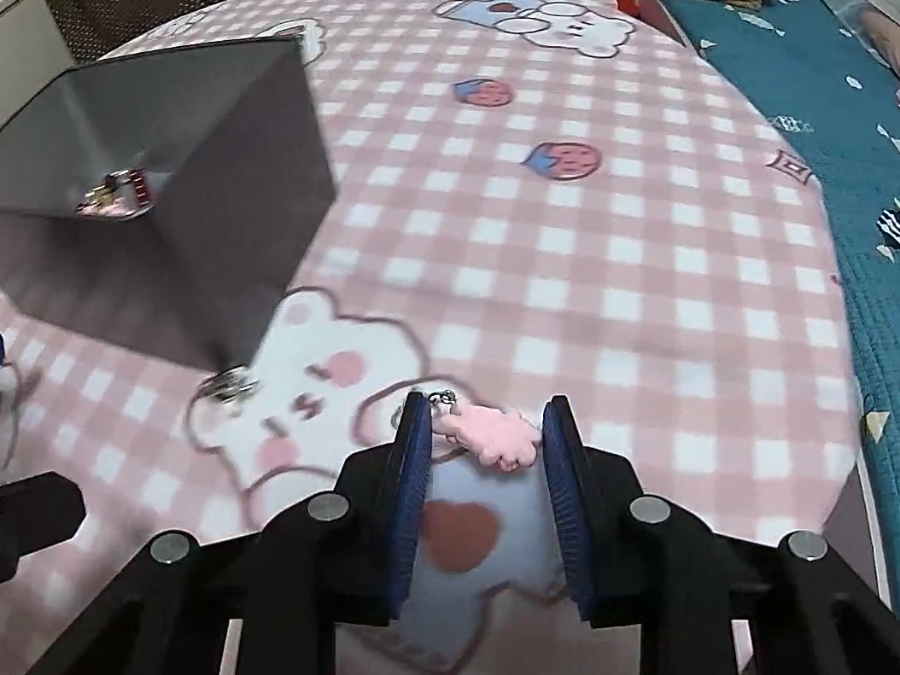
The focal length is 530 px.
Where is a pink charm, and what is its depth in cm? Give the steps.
Location: (495, 435)
Edges: (474, 456), (489, 406)
Size in pixels = √((489 - 474)² + (456 - 406)²) = 52 px
Actual size ≈ 1.3 cm
Distance from the camera = focal length × actual size / size in pixels = 530 × 1.3 / 52 = 13.2 cm
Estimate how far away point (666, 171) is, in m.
0.210
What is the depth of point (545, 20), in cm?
31.6
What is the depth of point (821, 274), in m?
0.170
